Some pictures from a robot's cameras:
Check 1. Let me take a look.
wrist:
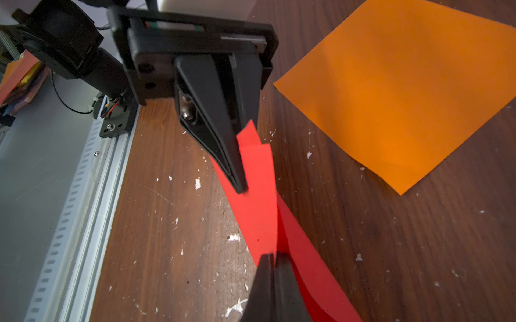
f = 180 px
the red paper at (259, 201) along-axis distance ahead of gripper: 2.1 centimetres
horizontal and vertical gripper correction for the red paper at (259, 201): 0.4 centimetres left, 2.2 centimetres up
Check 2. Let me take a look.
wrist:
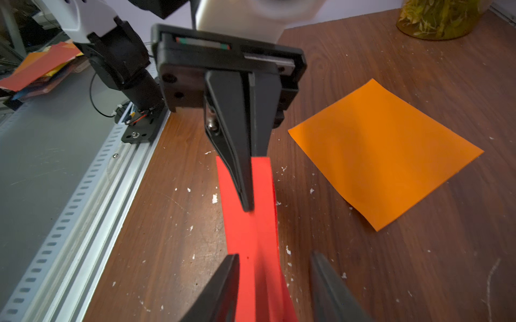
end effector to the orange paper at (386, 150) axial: 18.4 centimetres
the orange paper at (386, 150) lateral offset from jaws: 17.5 centimetres right
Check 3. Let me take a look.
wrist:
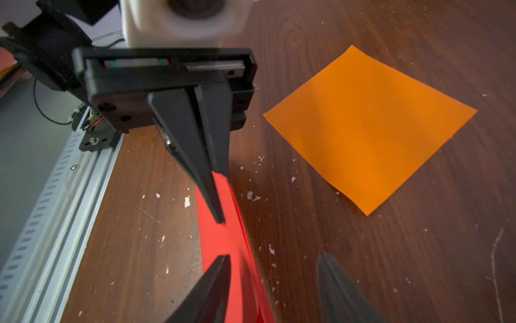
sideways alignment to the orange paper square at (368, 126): 13.4 centimetres right
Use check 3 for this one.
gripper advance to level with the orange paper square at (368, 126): 17.4 centimetres
